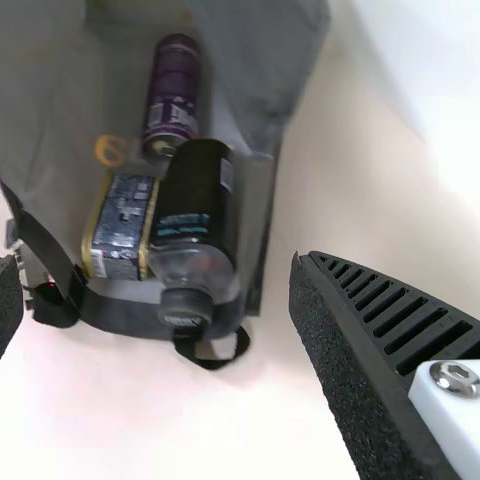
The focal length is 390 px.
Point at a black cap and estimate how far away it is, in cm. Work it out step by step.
Pixel: (186, 307)
Opposite edges: (159, 308), (212, 308)
Apparent span = 212 - 159 = 53 px
Physical span: about 3.8 cm
Distance = focal length * physical span / apparent span = 390 * 3.8 / 53 = 28.0 cm
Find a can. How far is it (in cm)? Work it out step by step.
Pixel: (170, 124)
Opposite edges: (148, 96), (197, 99)
Apparent span = sqrt((197 - 148)^2 + (99 - 96)^2) = 49 px
Physical span: about 4.9 cm
Distance = focal length * physical span / apparent span = 390 * 4.9 / 49 = 39.0 cm
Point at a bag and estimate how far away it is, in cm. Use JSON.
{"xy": [90, 52], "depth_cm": 44.3}
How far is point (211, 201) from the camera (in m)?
0.31
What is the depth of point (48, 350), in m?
0.33
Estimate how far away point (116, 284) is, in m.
0.34
